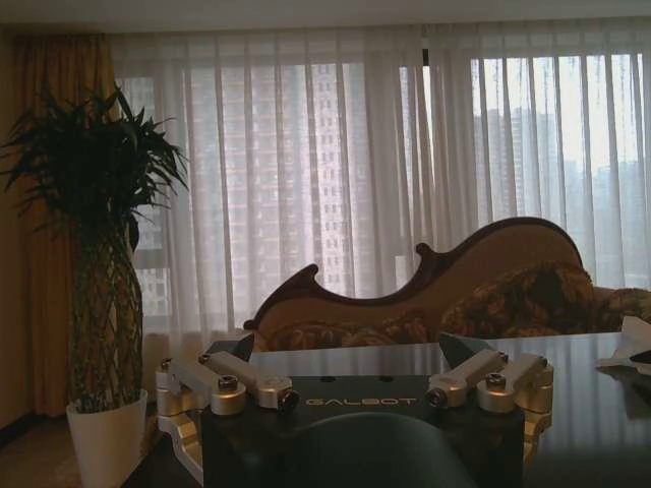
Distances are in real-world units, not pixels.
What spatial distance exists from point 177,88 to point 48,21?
2.325ft

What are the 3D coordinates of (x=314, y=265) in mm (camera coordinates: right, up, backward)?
(-59, -82, -1967)

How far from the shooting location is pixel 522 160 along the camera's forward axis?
2601 mm

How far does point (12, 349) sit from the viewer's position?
2239mm

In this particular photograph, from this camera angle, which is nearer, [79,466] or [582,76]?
[79,466]

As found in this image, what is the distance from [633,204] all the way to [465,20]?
1.610m

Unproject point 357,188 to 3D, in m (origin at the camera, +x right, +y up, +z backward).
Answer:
(0.195, 0.385, -2.546)

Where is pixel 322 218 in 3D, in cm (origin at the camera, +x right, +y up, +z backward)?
(-2.4, 19.7, -253.8)

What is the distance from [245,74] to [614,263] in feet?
8.780

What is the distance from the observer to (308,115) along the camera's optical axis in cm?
252.7

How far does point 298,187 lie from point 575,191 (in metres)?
1.805

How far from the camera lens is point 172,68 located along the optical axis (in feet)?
8.203

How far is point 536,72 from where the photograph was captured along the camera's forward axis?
259.7 cm

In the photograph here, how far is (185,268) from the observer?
2.522 meters

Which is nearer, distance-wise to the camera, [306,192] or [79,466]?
[79,466]

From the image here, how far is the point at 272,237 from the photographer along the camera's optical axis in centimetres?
252.7

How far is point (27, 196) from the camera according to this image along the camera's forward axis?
2.300 m

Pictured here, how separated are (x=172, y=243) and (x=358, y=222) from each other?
3.879 feet

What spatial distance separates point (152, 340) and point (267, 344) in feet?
3.958

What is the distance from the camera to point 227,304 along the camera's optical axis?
2.513 m
